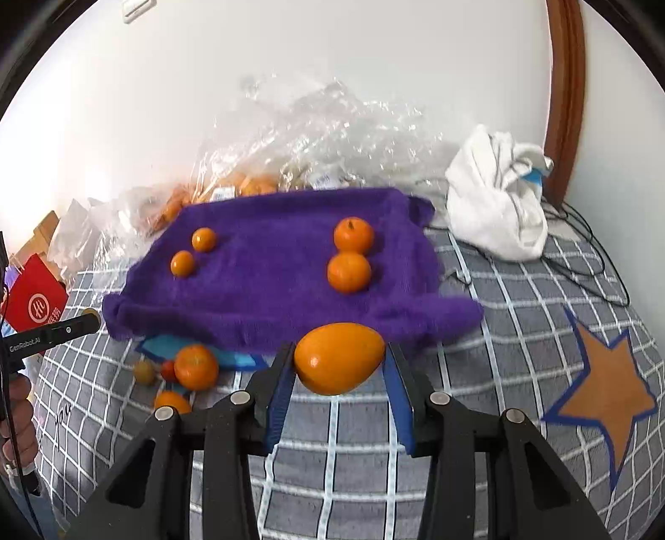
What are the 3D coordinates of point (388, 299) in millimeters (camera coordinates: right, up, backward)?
(45, -23, -203)

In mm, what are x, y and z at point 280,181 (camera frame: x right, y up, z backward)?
(-86, 146, -402)

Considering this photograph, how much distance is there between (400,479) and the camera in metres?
0.126

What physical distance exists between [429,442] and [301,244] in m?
0.268

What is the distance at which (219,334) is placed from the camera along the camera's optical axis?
20.6 centimetres

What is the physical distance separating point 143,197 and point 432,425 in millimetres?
538

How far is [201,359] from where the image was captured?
7.36 inches

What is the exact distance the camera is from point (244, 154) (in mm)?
406

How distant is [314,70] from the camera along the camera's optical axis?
0.345 meters

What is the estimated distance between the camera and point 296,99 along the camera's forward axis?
1.220 ft

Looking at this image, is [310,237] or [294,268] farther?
[310,237]

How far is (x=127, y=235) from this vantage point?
1.170 feet

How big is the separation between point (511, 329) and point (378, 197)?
220 millimetres

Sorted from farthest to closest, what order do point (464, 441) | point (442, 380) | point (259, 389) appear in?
point (442, 380) → point (259, 389) → point (464, 441)

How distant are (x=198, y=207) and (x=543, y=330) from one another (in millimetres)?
474

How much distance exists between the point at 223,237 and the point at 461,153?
0.348 metres

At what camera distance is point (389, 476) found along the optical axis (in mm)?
129

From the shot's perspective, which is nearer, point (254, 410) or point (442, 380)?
point (254, 410)

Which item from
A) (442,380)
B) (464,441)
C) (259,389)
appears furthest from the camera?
(442,380)

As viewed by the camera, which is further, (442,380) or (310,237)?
(310,237)

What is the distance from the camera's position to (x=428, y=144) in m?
0.357

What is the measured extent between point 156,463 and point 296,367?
0.070 meters

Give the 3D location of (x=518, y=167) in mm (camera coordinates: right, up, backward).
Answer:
(223, 128, -237)
